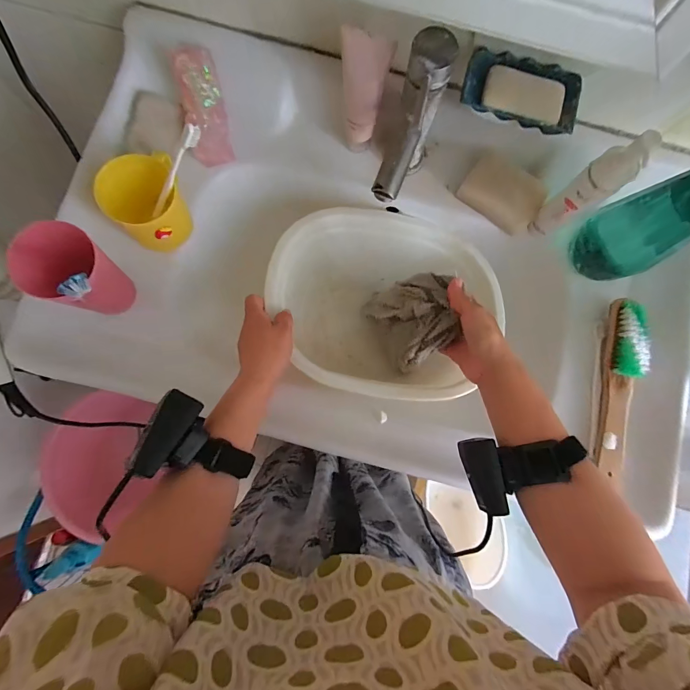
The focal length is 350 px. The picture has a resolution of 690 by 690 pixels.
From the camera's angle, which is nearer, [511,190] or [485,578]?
[511,190]

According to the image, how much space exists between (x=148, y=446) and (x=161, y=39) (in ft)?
1.723

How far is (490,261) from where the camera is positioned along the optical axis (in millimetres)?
508

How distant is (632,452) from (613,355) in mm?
131

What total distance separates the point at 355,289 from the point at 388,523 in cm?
35.5

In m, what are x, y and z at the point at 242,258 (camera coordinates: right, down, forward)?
(-0.151, -0.127, 0.518)

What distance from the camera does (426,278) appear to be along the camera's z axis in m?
0.441

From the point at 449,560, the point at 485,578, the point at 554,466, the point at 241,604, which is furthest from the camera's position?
the point at 485,578

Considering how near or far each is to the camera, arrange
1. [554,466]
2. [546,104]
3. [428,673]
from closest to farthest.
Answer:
[428,673]
[554,466]
[546,104]

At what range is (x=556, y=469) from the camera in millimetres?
309

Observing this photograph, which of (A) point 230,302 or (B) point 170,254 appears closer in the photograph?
(B) point 170,254

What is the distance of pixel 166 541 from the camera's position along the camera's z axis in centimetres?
26.2

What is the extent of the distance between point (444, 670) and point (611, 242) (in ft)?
1.603

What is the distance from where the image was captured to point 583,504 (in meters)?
0.294

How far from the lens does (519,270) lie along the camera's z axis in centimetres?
49.9

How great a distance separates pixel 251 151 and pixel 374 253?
0.232m

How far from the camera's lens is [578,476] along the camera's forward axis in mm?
303

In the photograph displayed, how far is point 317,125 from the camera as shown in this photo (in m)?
0.497

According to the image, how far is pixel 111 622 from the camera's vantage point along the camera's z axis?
0.669ft

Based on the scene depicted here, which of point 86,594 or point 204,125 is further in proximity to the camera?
point 204,125

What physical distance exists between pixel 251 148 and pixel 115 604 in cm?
52.7

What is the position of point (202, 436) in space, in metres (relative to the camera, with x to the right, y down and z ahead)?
(-0.122, 0.079, 0.301)

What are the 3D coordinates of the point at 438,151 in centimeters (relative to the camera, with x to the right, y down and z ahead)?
(13.3, -27.4, 49.7)
